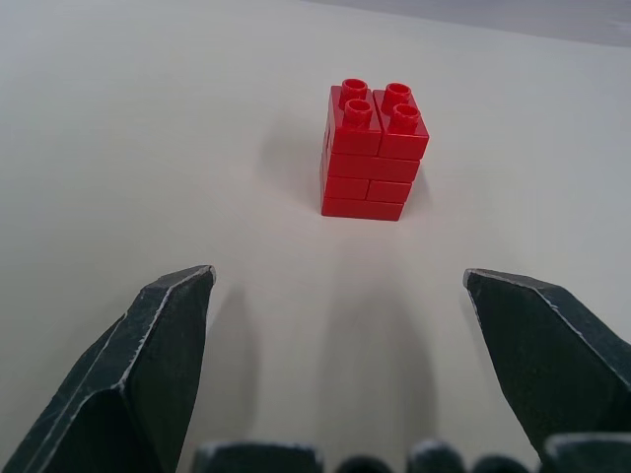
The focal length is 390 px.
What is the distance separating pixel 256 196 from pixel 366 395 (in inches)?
3.32

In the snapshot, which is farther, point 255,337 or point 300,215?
point 300,215

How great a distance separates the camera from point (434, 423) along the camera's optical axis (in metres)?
0.10

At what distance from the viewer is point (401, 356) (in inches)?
4.33

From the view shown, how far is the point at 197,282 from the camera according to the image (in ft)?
0.28

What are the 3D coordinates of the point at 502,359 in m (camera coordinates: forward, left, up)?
(0.084, -0.042, -0.026)

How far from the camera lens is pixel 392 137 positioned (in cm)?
12.8

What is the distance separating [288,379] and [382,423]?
2.6cm

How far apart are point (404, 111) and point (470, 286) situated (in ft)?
0.21

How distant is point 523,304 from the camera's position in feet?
0.25

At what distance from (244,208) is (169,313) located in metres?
0.08

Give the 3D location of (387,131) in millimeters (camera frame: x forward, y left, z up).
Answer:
(128, -25, 35)

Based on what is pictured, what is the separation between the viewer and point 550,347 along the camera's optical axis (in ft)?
0.23

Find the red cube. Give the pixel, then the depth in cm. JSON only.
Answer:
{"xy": [374, 153], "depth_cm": 13.1}

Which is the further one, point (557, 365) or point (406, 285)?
point (406, 285)

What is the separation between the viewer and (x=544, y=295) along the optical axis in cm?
7.1

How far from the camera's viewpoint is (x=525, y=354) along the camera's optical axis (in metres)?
0.08

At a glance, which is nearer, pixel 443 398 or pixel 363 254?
pixel 443 398
